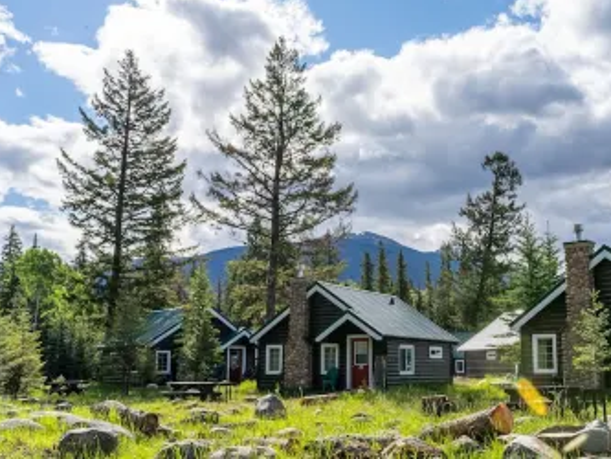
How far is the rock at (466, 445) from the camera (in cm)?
948.0
